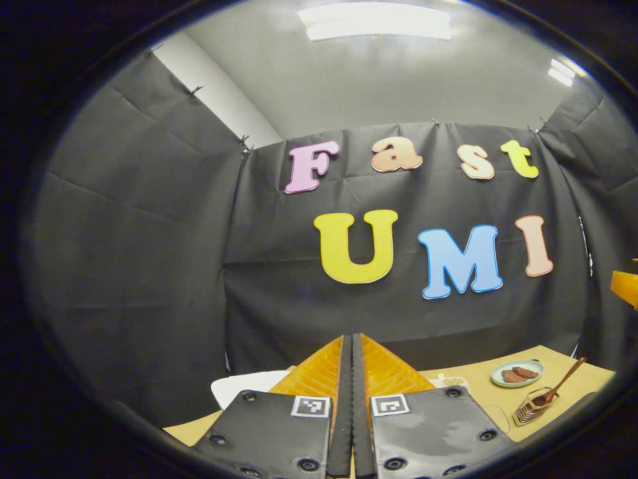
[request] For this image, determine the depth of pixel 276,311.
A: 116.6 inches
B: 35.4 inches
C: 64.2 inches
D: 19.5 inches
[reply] B
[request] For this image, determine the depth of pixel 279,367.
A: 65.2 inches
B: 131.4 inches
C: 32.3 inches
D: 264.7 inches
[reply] C
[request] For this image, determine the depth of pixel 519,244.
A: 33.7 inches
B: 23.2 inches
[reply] B
